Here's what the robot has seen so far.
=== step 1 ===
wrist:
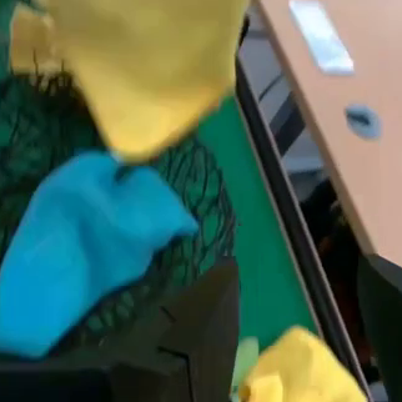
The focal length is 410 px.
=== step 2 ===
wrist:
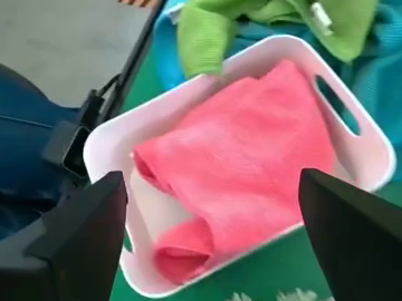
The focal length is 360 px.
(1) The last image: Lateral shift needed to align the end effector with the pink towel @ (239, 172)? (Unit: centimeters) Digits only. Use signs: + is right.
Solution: 4
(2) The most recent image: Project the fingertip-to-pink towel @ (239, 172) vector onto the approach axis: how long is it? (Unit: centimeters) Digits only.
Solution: 14
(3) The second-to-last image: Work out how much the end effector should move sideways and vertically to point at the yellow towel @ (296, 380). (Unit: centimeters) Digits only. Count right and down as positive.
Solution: 3, 25
